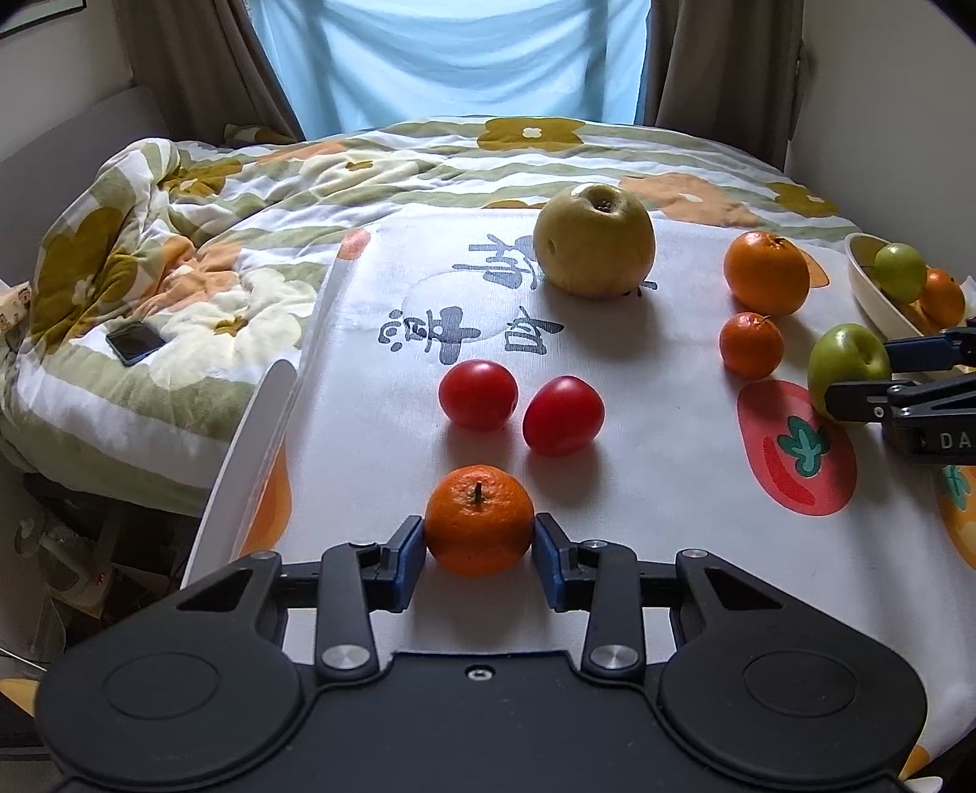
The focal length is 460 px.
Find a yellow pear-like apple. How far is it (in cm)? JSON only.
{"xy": [595, 232], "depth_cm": 22.2}
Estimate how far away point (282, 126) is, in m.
1.215
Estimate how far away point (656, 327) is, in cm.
24.1
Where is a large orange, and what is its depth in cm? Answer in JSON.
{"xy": [479, 516], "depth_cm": 13.4}
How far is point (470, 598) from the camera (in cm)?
15.3
